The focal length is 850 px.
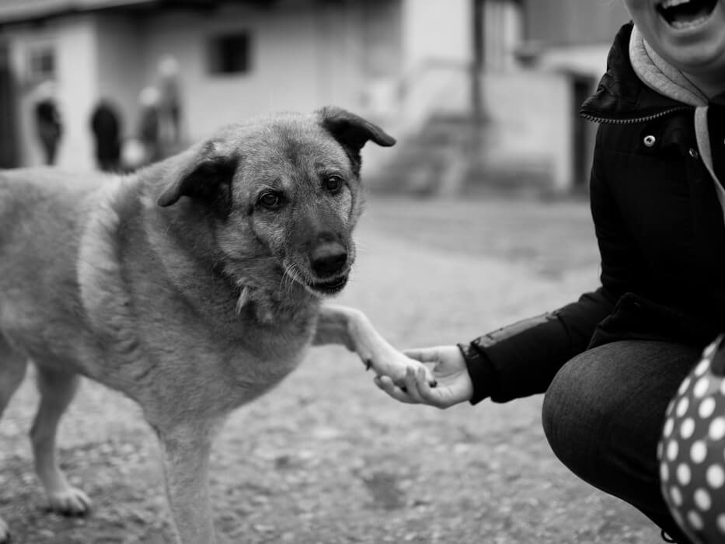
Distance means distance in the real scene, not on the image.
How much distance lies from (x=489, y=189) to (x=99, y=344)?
45.2 ft

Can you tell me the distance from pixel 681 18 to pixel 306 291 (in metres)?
1.36

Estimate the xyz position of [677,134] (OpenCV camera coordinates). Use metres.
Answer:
(0.69, -0.30, 1.82)

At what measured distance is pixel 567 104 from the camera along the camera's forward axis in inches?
654

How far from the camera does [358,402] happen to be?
4.48 metres

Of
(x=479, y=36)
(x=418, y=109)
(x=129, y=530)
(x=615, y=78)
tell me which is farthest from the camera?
(x=479, y=36)

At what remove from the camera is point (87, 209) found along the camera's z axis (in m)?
2.89

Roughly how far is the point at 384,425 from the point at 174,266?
1844 mm

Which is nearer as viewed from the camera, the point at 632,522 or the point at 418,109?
the point at 632,522

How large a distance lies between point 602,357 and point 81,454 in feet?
8.74

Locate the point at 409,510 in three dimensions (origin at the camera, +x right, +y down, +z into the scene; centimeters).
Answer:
(18, 91, 322)

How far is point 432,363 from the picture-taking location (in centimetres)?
257

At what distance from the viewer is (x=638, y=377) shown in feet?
6.47

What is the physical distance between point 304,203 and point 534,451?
1751 millimetres

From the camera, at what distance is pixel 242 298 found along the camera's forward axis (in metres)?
2.57

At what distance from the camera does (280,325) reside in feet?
8.73

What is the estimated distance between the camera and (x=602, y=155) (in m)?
2.14

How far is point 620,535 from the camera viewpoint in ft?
9.31

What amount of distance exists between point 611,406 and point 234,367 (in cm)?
115

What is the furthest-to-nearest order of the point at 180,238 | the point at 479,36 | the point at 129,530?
the point at 479,36 → the point at 129,530 → the point at 180,238

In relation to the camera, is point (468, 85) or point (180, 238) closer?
point (180, 238)

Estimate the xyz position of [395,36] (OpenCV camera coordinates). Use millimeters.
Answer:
(695, -4994, 17955)
